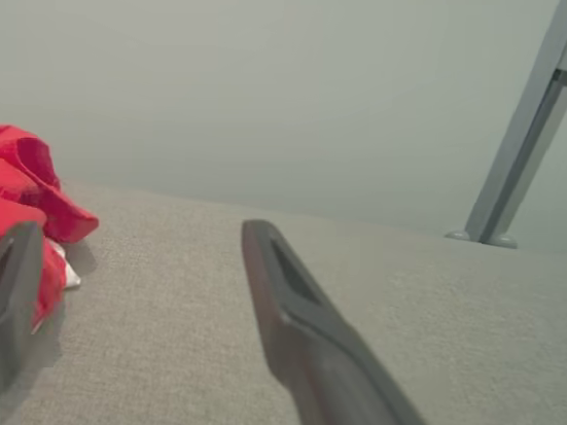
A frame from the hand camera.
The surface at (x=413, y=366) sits 12.5 in from the camera.
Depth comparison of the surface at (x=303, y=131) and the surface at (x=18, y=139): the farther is the surface at (x=303, y=131).
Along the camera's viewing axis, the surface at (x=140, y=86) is 27.4 in out.
